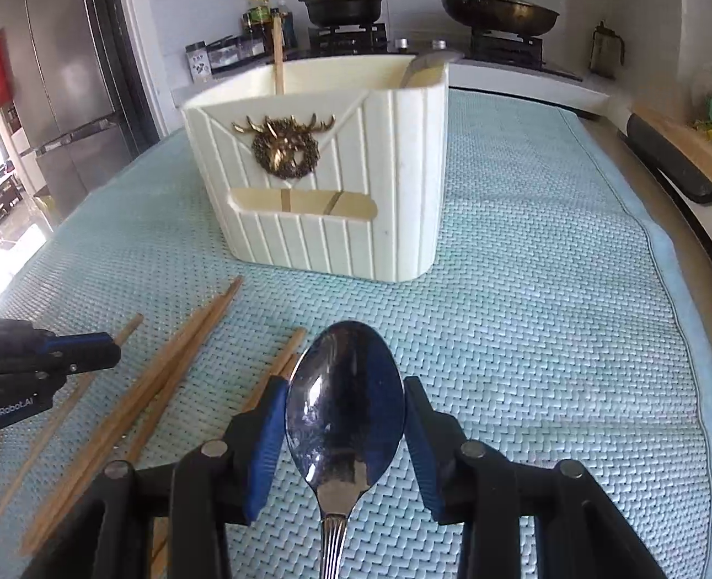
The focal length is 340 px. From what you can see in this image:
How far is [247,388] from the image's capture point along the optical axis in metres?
0.178

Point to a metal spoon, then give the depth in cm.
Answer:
(346, 398), 10.9 cm

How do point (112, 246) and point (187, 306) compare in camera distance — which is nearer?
point (187, 306)

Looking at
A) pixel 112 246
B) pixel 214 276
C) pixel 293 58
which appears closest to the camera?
pixel 214 276

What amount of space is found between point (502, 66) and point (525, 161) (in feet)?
1.245

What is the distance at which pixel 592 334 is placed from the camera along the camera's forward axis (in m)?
0.180

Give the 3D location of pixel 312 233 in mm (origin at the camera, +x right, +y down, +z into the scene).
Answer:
(-27, -35, 208)

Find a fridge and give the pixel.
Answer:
(67, 78)

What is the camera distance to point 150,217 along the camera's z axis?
324mm

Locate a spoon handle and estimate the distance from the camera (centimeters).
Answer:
(426,64), 19.9 centimeters

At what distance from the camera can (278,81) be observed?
237 millimetres

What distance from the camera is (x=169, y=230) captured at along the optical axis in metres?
0.299

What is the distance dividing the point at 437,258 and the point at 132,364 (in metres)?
0.229

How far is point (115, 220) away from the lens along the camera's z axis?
0.334m

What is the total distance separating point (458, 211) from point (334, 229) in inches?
5.09

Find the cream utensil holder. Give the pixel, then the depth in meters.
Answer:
(348, 222), 0.193 meters

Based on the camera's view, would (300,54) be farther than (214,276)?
Yes

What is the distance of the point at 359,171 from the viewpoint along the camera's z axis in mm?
166

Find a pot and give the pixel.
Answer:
(346, 4)

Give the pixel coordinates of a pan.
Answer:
(500, 15)

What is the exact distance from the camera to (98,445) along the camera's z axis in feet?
0.474

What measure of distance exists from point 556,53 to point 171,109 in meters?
1.219

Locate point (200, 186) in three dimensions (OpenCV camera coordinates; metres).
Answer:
(-0.182, -0.122, 0.357)
